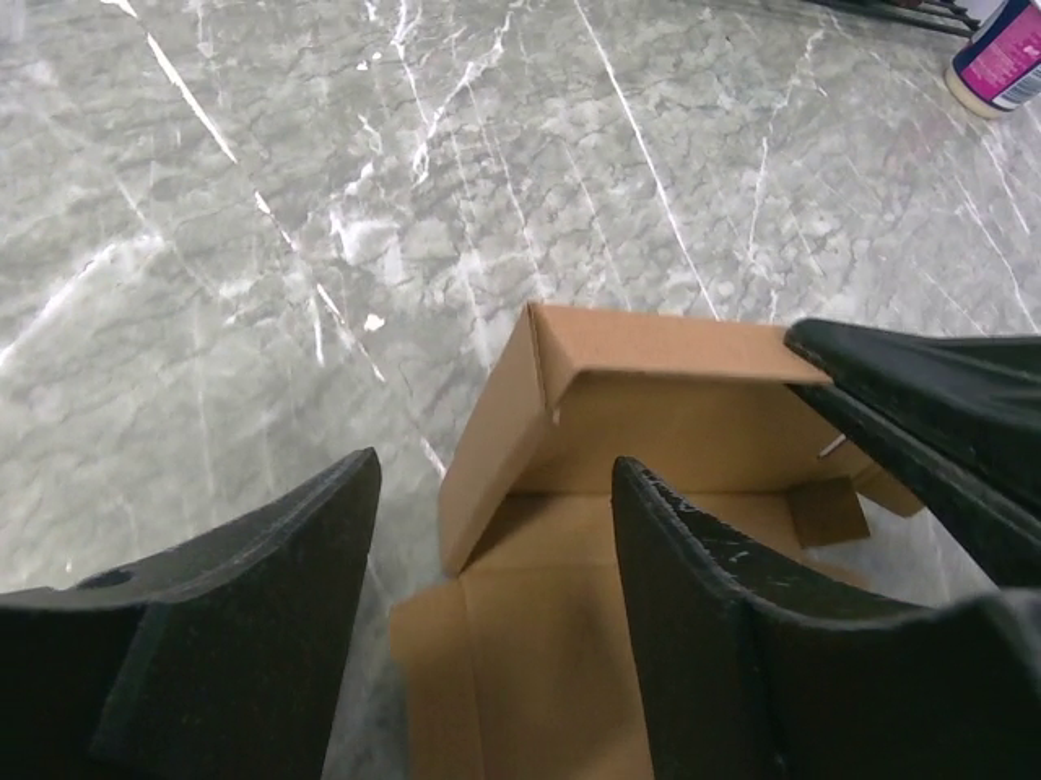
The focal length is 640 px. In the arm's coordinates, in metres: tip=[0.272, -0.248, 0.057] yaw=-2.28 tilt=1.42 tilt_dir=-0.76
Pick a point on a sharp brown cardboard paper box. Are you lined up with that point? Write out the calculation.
Sharp brown cardboard paper box: at (514, 657)
Spot straight below the gripper: (493, 469)
Offset right in the image ≈ 0.021 m
Offset up in the image ≈ -0.035 m
Image right, in the arm's axes = (cos(yaw), sin(yaw)) = (cos(-2.28), sin(-2.28)) = (-0.651, -0.759)
Image up, in the arm's axes = (-sin(yaw), cos(yaw)) = (0.759, -0.651)
Move = offset right × image right + offset up × image up = 0.021 × (-0.651, -0.759) + (-0.035) × (0.759, -0.651) = (-0.040, 0.007) m
Target = tip + move = (0.272, -0.248) + (-0.040, 0.007) = (0.232, -0.241) m
Distance to move = √((-0.040)² + 0.007²) = 0.041 m
Lined up (within 0.02 m)? 0.041 ≥ 0.02, so no
